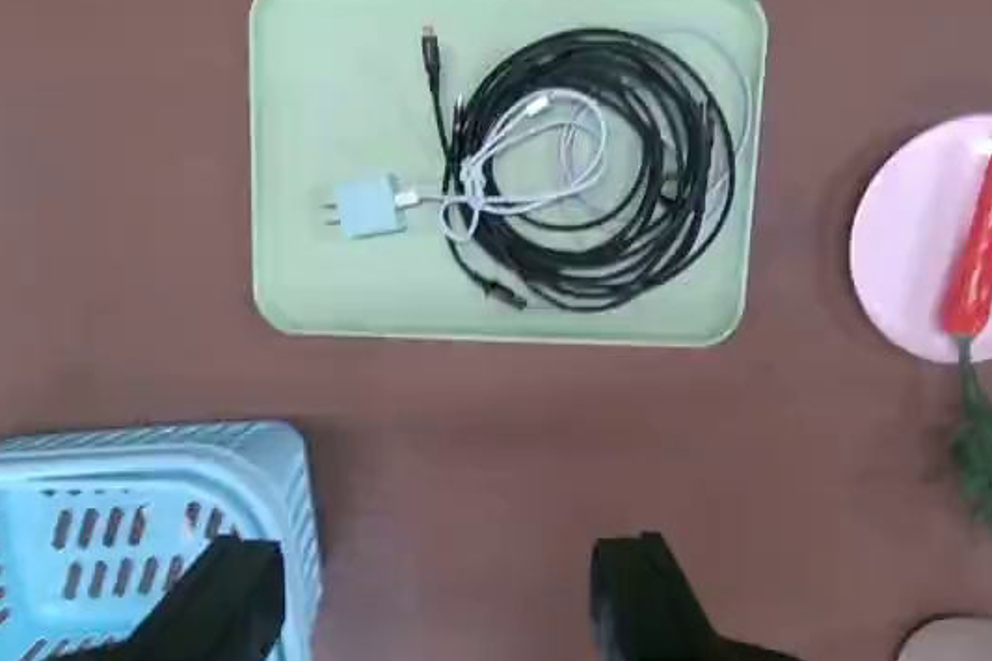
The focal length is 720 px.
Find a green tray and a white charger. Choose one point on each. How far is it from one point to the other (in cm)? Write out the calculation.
Green tray: pixel (317, 75), depth ≈ 53.8 cm
White charger: pixel (367, 207), depth ≈ 55.0 cm
Offset in the image plane ≈ 10.4 cm
Depth offset = 55.0 - 53.8 = 1.2 cm
Distance = √(offset in the image plane² + depth offset²) = √(10.4² + 1.2²) = 10.5 cm
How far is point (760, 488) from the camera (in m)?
0.586
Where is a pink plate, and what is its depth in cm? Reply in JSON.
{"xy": [901, 267], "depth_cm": 55.0}
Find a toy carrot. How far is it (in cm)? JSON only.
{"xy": [985, 224], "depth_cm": 52.8}
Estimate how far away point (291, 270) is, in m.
0.561
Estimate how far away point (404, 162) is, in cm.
54.8
